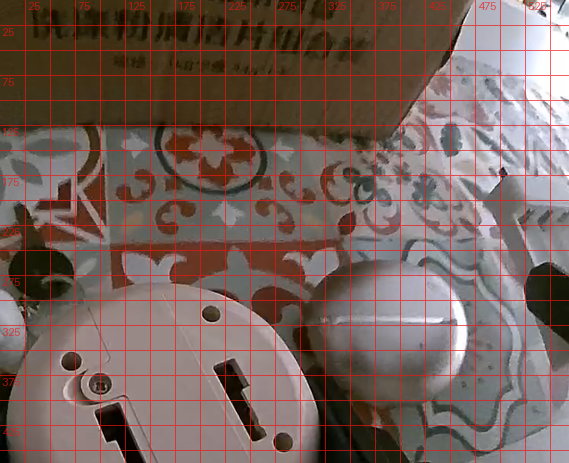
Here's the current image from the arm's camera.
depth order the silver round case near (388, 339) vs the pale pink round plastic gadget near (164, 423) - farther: the silver round case
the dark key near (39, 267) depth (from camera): 13.6 cm
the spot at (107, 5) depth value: 13.8 cm
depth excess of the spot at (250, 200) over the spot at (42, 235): 4.1 cm
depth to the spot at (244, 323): 10.4 cm
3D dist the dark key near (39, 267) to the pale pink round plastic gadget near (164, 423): 8.1 cm
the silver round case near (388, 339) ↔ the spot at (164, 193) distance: 10.0 cm
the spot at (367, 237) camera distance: 19.9 cm
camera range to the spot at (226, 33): 16.3 cm
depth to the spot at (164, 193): 17.7 cm
